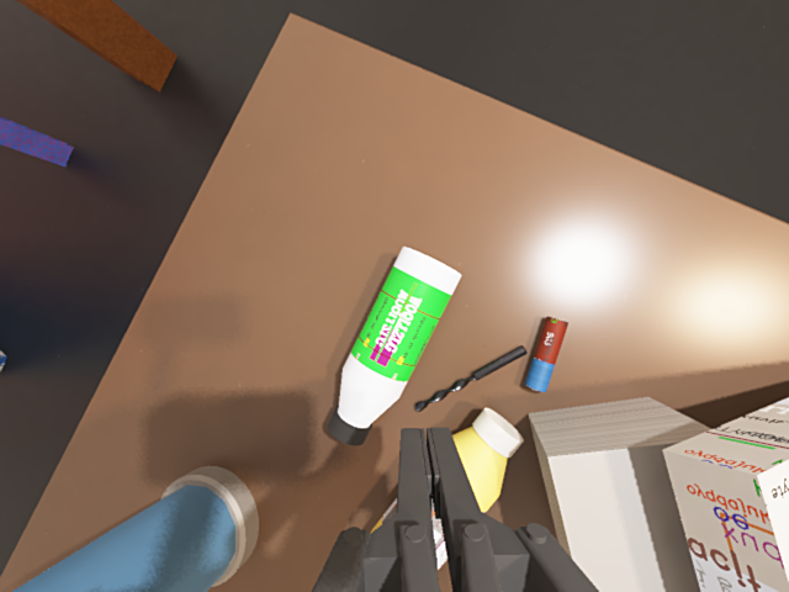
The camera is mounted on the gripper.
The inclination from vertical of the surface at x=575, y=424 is 0 degrees.
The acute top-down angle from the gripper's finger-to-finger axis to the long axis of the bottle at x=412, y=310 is 61 degrees.
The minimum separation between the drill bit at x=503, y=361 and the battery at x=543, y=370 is 0.005 m.
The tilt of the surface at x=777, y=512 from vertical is 61 degrees.
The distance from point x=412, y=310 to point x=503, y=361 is 0.078 m.
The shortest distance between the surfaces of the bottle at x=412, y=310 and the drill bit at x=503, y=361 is 0.017 m.
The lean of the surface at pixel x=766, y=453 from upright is 0 degrees.
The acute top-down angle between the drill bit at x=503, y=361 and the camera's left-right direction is 31 degrees.
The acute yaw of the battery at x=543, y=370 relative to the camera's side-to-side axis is 72 degrees.
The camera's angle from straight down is 14 degrees.
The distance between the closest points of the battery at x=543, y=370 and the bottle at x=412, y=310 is 0.065 m.
